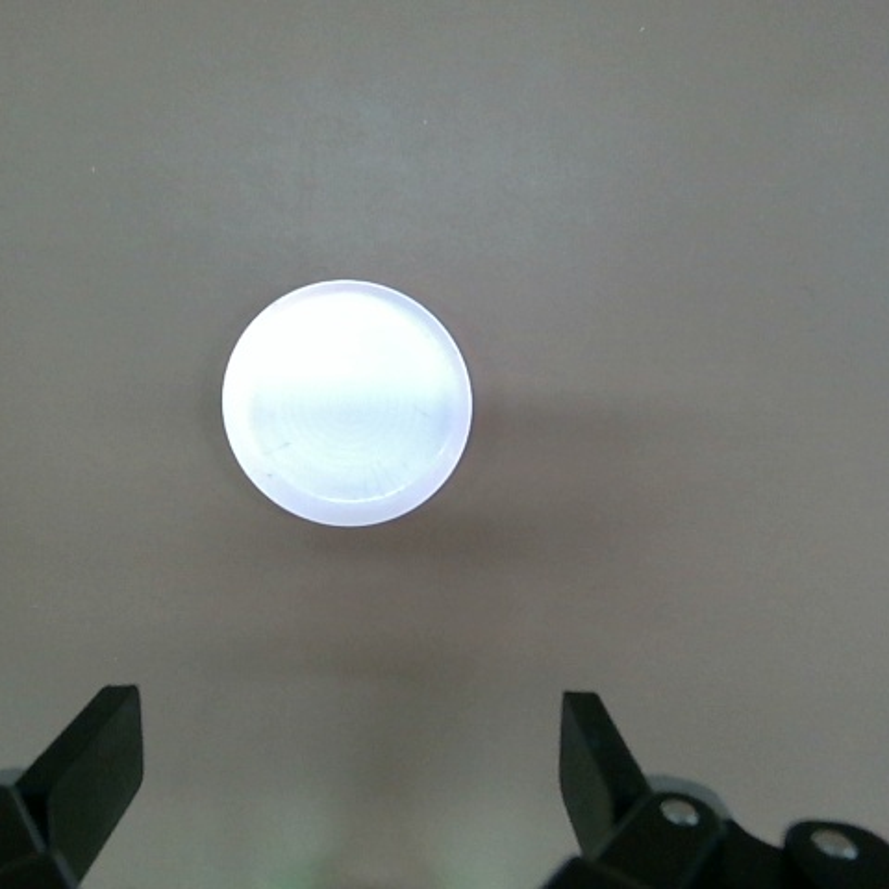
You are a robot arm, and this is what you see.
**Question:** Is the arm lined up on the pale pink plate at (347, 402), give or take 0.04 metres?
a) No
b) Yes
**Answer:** a) No

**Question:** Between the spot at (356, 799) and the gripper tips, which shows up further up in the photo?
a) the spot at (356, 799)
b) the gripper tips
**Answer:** b) the gripper tips

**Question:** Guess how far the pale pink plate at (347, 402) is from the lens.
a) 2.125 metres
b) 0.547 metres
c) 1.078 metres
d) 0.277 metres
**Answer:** b) 0.547 metres

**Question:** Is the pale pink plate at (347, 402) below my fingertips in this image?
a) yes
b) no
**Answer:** b) no

